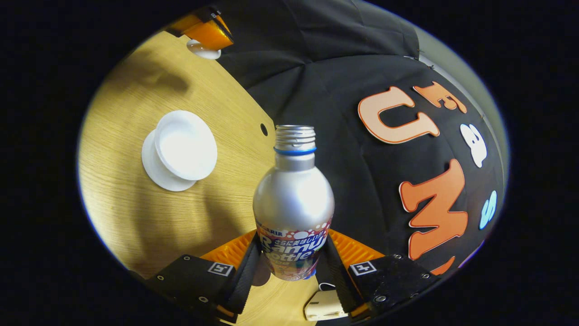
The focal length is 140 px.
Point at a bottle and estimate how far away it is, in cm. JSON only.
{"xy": [294, 195], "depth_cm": 8.5}
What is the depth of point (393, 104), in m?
0.414
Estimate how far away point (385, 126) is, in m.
0.413
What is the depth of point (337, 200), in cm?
43.5
